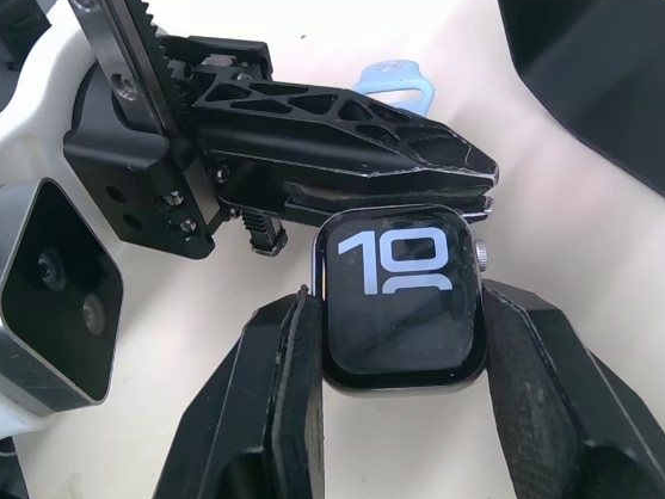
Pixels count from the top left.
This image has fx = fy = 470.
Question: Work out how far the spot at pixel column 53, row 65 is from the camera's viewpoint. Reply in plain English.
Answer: From the viewpoint of this photo, the spot at pixel column 53, row 65 is 0.110 m away.

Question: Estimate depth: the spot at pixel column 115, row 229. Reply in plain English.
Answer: The spot at pixel column 115, row 229 lies at roughly 0.128 m from the camera.

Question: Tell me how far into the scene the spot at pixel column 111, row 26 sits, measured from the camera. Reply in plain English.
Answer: The camera sees the spot at pixel column 111, row 26 at a depth of 0.093 m.

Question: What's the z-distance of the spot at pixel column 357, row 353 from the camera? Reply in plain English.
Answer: The spot at pixel column 357, row 353 has a depth from the camera of 0.093 m.

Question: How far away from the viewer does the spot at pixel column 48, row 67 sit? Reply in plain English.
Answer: The depth of the spot at pixel column 48, row 67 is 0.110 m.

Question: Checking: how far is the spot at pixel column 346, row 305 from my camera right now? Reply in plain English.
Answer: Relative to the camera, the spot at pixel column 346, row 305 sits at a depth of 0.095 m.

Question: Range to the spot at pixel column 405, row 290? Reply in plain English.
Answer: The spot at pixel column 405, row 290 sits 0.094 m from the camera.

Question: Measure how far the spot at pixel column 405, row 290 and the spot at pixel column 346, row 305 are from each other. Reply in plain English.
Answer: The straight-line distance between the spot at pixel column 405, row 290 and the spot at pixel column 346, row 305 is 0.012 m.

